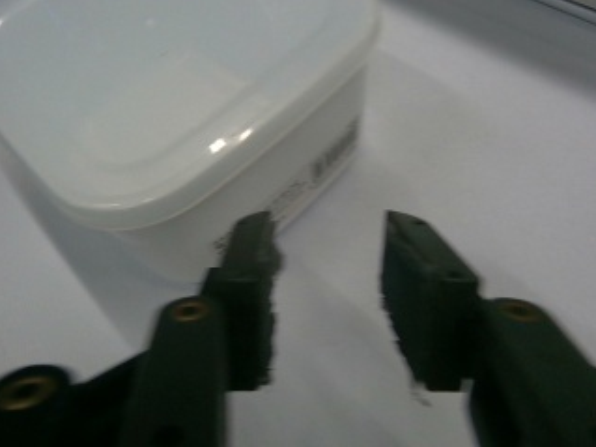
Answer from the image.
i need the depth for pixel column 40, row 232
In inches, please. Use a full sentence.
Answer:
In camera coordinates, pixel column 40, row 232 has a depth of 6.8 inches.
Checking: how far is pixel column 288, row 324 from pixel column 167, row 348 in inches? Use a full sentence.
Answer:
Between pixel column 288, row 324 and pixel column 167, row 348, the distance is 3.4 inches.
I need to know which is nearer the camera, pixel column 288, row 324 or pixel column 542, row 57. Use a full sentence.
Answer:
The nearer to the camera, of pixel column 288, row 324 and pixel column 542, row 57, is pixel column 288, row 324.
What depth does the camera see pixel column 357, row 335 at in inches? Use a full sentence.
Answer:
In this image, the depth of pixel column 357, row 335 is roughly 5.5 inches.
